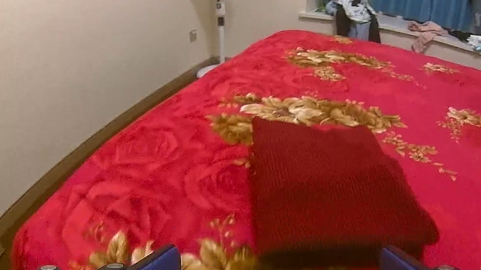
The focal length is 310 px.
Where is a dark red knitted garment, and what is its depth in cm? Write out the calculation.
Pixel: (330, 198)
Opposite edges: (251, 190), (415, 197)
Size in the image = sqrt((415 - 251)**2 + (197 - 190)**2) = 164 px
Physical size ~ 25.3 cm
Distance = focal length * physical size / size in the image = 310 * 25.3 / 164 = 47.8 cm
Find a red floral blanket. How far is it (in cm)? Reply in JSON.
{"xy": [172, 178], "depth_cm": 57.2}
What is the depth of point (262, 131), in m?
0.580
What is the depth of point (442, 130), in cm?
80.9
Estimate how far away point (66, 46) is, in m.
1.112
